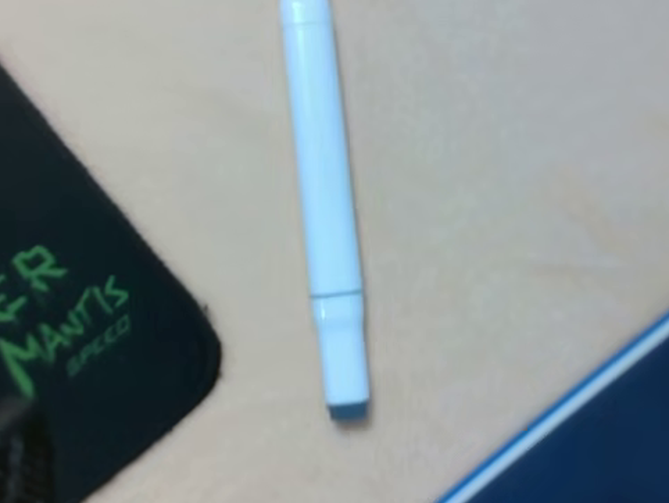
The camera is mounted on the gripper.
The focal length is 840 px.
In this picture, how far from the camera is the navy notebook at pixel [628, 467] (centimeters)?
Maybe 24.1 centimeters.
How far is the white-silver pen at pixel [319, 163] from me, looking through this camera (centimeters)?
About 24.6 centimeters from the camera.
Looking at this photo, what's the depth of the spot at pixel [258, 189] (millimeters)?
251 millimeters.
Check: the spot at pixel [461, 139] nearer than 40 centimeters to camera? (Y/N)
Y
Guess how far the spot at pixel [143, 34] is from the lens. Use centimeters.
24.9 centimeters.
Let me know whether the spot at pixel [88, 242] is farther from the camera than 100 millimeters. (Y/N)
Y
